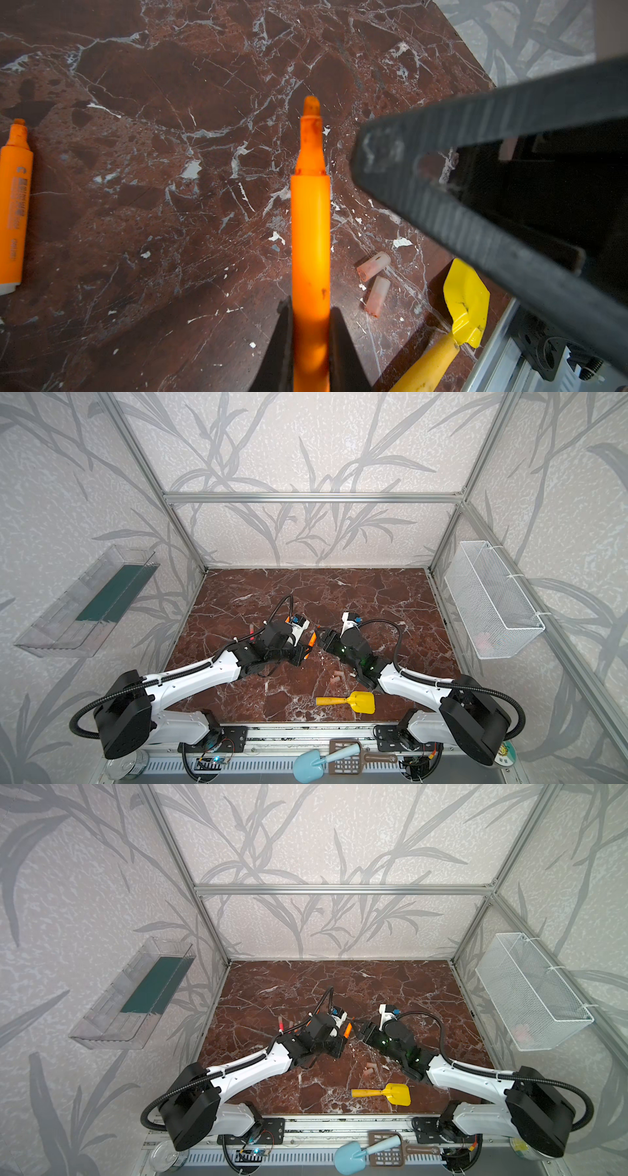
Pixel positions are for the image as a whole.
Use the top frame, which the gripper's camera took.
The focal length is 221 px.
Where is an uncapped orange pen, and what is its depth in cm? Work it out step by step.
Pixel: (311, 221)
Edges: (291, 244), (330, 244)
Apparent size = 330 - 291 = 39 px
Actual size ≈ 1.4 cm
Depth = focal length · actual size / apparent size = 221 · 1.4 / 39 = 7.9 cm
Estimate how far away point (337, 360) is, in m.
0.060
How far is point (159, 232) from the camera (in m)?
0.190
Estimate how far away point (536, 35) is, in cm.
42.4
